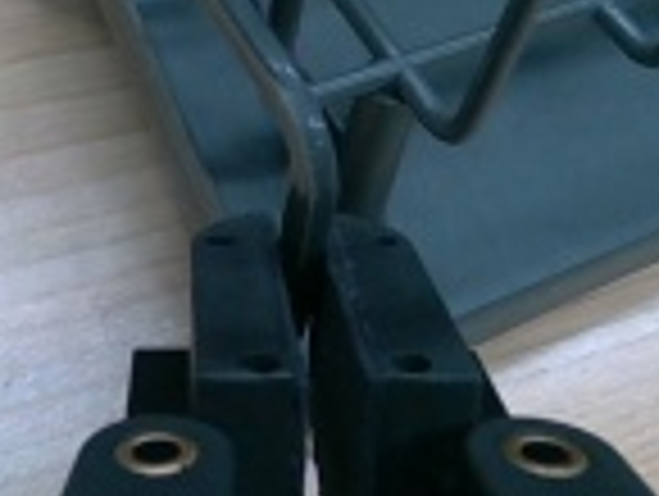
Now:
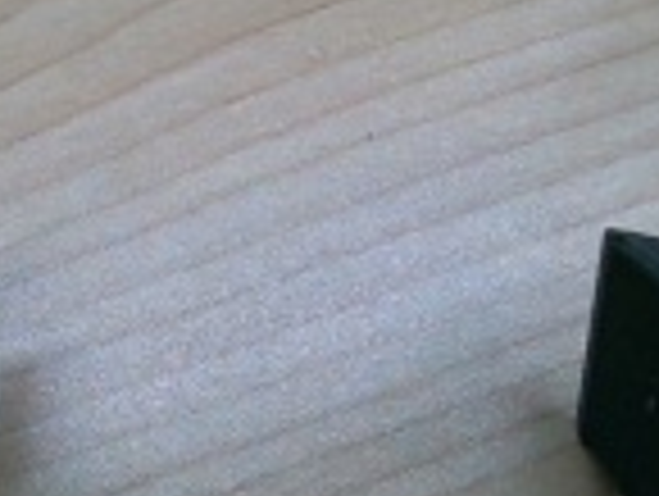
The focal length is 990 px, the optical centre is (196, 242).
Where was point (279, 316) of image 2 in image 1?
hidden
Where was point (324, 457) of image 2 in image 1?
hidden
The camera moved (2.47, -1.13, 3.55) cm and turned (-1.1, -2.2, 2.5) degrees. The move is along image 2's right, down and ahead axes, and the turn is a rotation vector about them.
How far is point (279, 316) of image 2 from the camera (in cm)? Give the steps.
Same point in image 1: hidden, so can't triangulate
Depth ≈ 11.4 cm
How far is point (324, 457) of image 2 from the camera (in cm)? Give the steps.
Same point in image 1: hidden, so can't triangulate
Depth ≈ 10.6 cm
